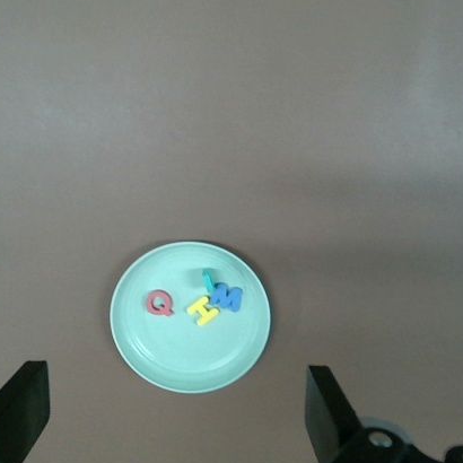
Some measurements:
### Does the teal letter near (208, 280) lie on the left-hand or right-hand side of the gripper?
Looks like right.

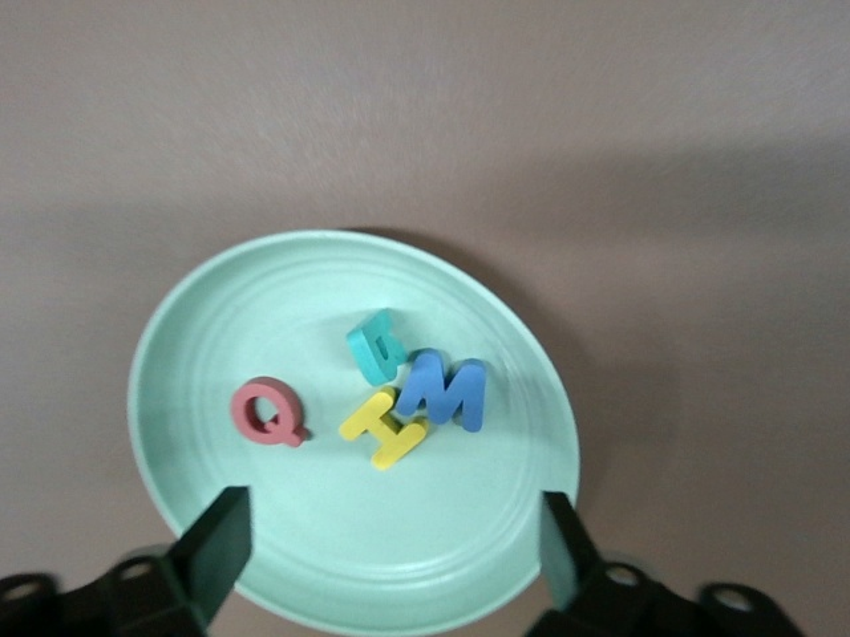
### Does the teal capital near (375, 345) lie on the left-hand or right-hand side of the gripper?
Looks like left.

